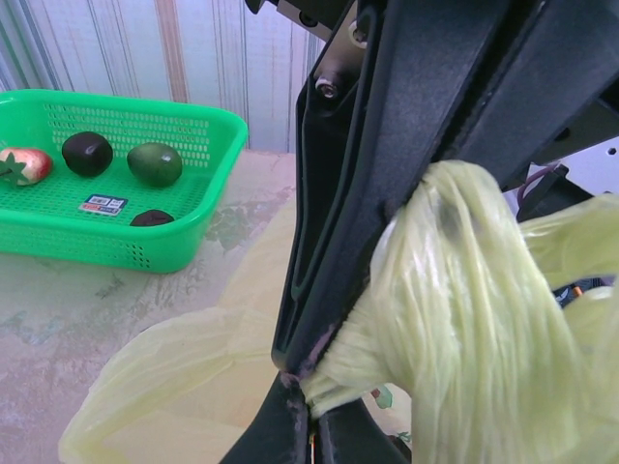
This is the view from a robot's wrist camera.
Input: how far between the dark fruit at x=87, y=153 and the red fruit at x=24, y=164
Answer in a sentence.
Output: The dark fruit at x=87, y=153 and the red fruit at x=24, y=164 are 7.7 centimeters apart.
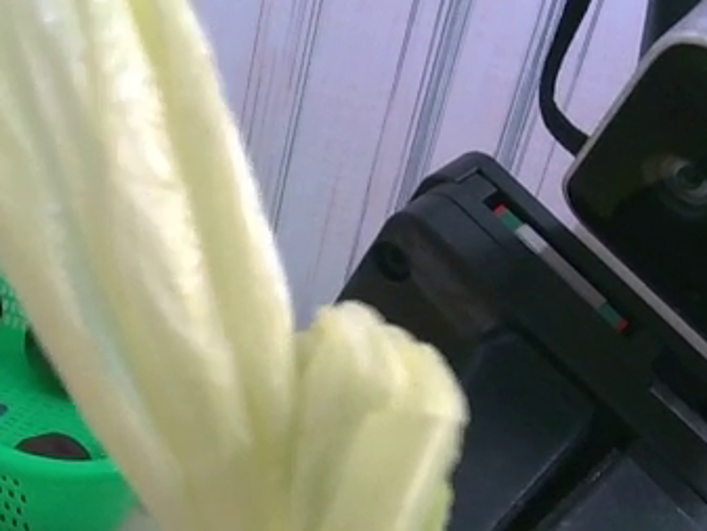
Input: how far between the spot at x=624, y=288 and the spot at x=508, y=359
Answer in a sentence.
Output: The spot at x=624, y=288 and the spot at x=508, y=359 are 2.8 centimeters apart.
